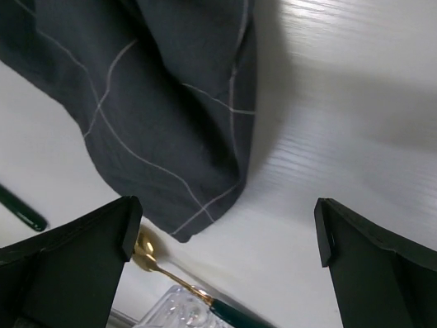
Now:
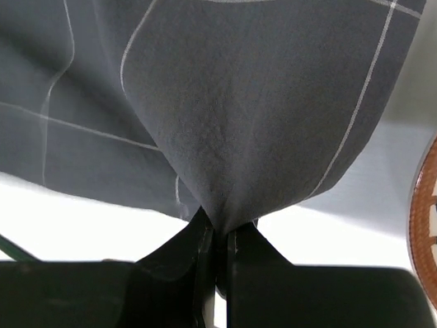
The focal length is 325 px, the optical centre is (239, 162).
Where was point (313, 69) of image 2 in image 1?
out of view
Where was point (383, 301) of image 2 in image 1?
on the gripper
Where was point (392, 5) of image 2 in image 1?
moved
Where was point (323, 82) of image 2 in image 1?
out of view
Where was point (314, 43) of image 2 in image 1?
out of view
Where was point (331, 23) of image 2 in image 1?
out of view
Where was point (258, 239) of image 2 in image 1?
on the gripper
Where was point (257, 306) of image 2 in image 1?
on the gripper
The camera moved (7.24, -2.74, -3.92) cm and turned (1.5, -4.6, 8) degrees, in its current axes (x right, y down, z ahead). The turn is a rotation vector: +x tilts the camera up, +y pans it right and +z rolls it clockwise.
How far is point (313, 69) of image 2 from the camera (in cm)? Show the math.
Same point in image 1: out of view, so can't triangulate
Depth ≈ 13.7 cm
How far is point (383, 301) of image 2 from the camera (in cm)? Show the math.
Same point in image 1: it moves with the camera, so can't triangulate
Depth ≈ 3.1 cm
